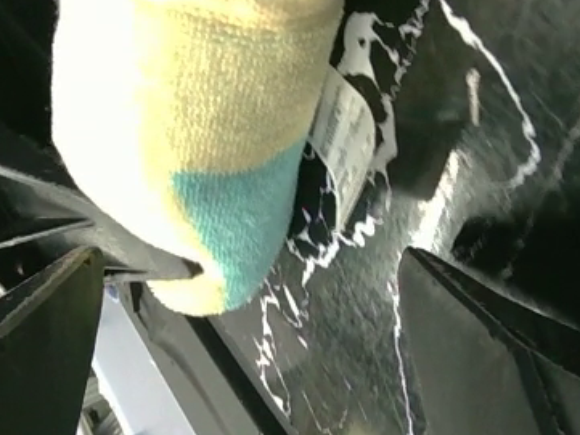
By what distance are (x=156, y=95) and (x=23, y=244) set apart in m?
0.11

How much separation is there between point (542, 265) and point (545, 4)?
0.169 ft

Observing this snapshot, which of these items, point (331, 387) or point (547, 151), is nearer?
point (547, 151)

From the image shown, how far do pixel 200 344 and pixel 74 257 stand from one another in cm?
24.5

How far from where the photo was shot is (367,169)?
16.7cm

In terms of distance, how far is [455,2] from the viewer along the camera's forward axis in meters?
0.12

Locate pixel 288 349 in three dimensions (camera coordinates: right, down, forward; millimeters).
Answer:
(-1, 53, 260)

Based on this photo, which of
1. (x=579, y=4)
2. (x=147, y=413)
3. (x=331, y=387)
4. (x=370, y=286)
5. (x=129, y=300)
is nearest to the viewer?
(x=579, y=4)

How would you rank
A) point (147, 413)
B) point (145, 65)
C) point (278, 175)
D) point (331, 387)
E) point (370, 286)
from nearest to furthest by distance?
point (145, 65) → point (278, 175) → point (370, 286) → point (331, 387) → point (147, 413)

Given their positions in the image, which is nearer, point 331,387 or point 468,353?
point 468,353

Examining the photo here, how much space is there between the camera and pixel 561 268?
0.410 feet

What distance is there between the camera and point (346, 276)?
0.20m

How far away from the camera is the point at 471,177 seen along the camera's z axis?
0.445 feet

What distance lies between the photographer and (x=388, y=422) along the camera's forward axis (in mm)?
210

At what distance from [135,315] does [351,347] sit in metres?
0.32

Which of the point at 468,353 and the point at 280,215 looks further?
the point at 280,215

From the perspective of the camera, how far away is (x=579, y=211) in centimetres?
11.6

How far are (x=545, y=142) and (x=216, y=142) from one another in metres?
0.07

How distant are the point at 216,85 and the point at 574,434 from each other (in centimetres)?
9.3

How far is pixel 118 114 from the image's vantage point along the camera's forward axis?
14.0 centimetres

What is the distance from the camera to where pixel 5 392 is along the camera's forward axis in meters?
0.09

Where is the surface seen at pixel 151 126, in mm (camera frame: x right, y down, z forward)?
(-31, -21, 140)

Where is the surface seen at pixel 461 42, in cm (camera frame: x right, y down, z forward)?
(3.4, -3.5, 12.4)
